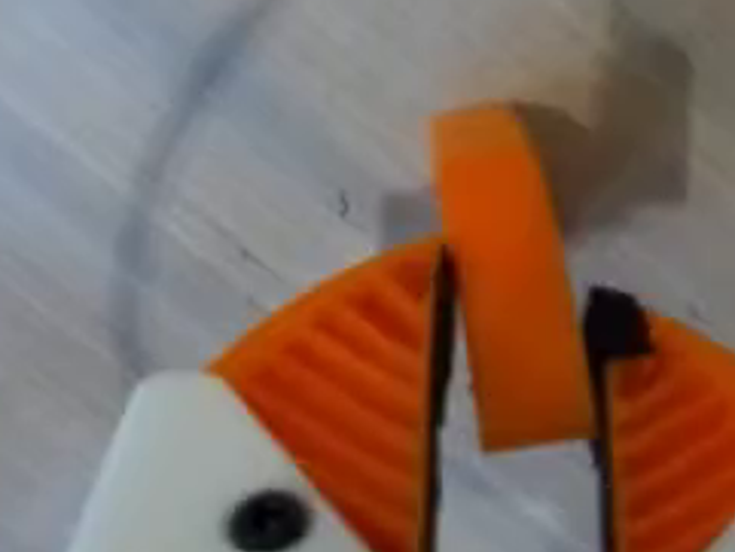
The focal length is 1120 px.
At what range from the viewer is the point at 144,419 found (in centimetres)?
16.3

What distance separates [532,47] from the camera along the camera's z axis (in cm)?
24.3

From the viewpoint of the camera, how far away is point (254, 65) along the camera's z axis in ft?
0.85

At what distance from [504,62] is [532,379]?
0.09 m

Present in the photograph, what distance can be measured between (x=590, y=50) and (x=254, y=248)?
0.09m

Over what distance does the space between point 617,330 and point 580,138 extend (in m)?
0.08

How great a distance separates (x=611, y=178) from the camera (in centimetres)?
25.0

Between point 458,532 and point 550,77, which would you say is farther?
point 458,532

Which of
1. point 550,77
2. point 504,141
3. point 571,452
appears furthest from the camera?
point 571,452

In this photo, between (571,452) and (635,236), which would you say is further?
(571,452)

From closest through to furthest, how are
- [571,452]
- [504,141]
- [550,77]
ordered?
[504,141]
[550,77]
[571,452]

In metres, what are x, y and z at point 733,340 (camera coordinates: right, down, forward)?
(0.087, 0.015, 0.258)

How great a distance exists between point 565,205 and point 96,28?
0.12 metres

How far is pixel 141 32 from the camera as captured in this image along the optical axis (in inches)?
10.25

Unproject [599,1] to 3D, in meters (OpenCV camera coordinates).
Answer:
(0.050, -0.060, 0.237)

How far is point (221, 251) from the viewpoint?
277 millimetres

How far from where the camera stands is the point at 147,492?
0.15 m

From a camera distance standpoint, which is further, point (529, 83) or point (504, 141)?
point (529, 83)

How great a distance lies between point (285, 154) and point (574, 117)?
6.8 cm

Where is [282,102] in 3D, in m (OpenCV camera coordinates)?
(-0.019, -0.040, 0.260)

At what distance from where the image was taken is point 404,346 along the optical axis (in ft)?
0.57

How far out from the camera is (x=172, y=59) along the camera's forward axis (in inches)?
10.29

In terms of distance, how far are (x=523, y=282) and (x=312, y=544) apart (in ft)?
0.21
